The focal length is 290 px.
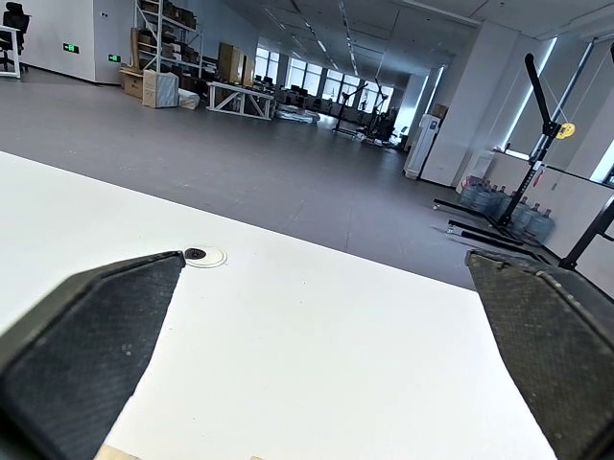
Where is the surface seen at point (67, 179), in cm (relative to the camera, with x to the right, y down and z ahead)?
(-43.3, -11.0, 50.0)

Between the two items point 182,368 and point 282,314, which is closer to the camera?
point 182,368

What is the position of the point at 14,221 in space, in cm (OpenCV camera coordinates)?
(-38.7, -2.8, 36.7)

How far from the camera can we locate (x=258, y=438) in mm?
218

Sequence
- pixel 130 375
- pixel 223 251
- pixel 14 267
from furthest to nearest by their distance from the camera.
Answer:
pixel 223 251, pixel 14 267, pixel 130 375

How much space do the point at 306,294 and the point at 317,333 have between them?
6.8cm

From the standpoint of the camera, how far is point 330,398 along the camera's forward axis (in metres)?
0.262

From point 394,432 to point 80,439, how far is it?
257mm

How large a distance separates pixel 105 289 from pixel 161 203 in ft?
1.654

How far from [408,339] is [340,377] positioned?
11.5 centimetres

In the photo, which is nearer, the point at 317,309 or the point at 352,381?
the point at 352,381

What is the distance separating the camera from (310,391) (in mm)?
263

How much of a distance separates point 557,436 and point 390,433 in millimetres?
222

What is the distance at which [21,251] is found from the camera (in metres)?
0.323

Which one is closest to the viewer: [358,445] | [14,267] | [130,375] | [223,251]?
[130,375]

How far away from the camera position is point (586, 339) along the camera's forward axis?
55 millimetres

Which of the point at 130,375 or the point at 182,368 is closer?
the point at 130,375

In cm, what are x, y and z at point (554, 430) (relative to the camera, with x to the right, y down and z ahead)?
(5.0, 4.0, 6.2)

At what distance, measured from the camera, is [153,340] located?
0.080m

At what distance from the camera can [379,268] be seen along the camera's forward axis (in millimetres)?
498

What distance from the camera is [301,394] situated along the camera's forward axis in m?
0.258

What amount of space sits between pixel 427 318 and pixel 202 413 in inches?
11.89

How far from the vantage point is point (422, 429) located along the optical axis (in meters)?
0.258
